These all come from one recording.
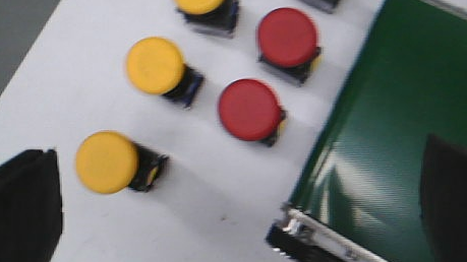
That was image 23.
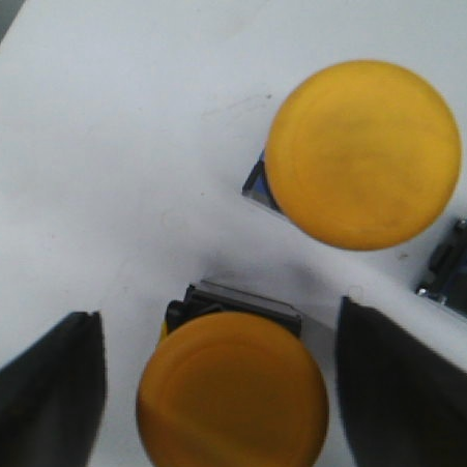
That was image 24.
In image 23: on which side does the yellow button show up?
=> left
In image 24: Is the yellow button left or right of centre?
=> right
